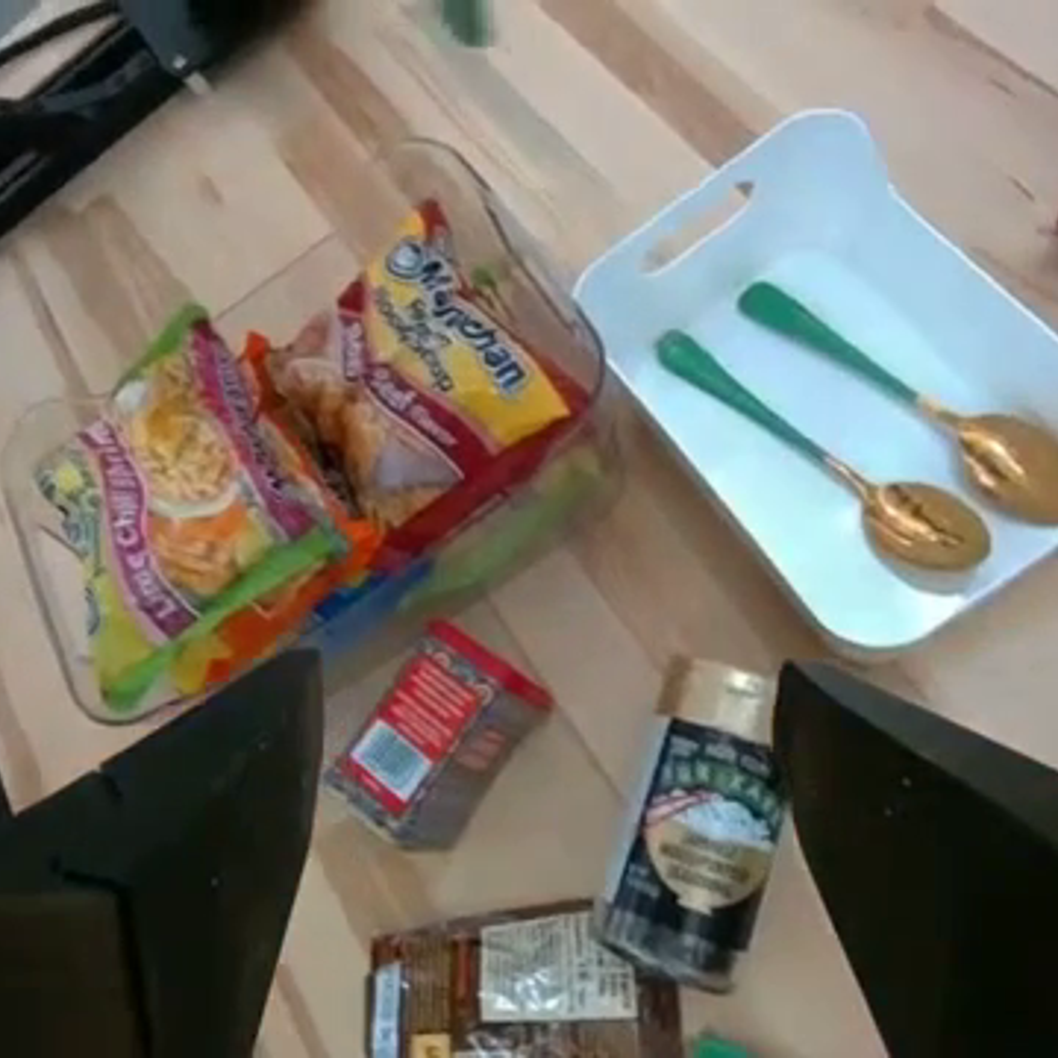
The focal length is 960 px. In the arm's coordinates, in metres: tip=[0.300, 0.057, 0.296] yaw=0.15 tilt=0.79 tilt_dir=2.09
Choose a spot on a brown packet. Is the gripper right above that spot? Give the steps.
Brown packet: pixel (506, 985)
Going straight down, the gripper lands at: (748, 833)
Offset right in the picture ≈ -0.102 m
Offset up in the picture ≈ -0.054 m
Picture right, in the arm's axes = (cos(yaw), sin(yaw)) = (cos(0.15), sin(0.15)) = (0.989, 0.149)
Picture up, in the arm's axes = (-sin(yaw), cos(yaw)) = (-0.149, 0.989)
Move = offset right * picture right + offset up * picture up = -0.102 * (0.989, 0.149) + (-0.054) * (-0.149, 0.989) = (-0.093, -0.069) m
Target = tip + move = (0.300, 0.057) + (-0.093, -0.069) = (0.207, -0.012) m
Distance to move = sqrt((-0.093)^2 + (-0.069)^2) = 0.116 m
Lined up (within 0.02 m)? 0.116 >= 0.02, so no
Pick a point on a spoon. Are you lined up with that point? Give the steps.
Spoon: pixel (924, 527)
Going straight down, the gripper lands at: (748, 833)
Offset right in the picture ≈ 0.076 m
Offset up in the picture ≈ 0.116 m
Picture right, in the arm's axes = (cos(yaw), sin(yaw)) = (cos(0.15), sin(0.15)) = (0.989, 0.149)
Picture up, in the arm's axes = (-sin(yaw), cos(yaw)) = (-0.149, 0.989)
Move = offset right * picture right + offset up * picture up = 0.076 * (0.989, 0.149) + 0.116 * (-0.149, 0.989) = (0.058, 0.126) m
Target = tip + move = (0.300, 0.057) + (0.058, 0.126) = (0.358, 0.183) m
Distance to move = sqrt(0.058^2 + 0.126^2) = 0.139 m
Lined up (within 0.02 m)? 0.139 >= 0.02, so no
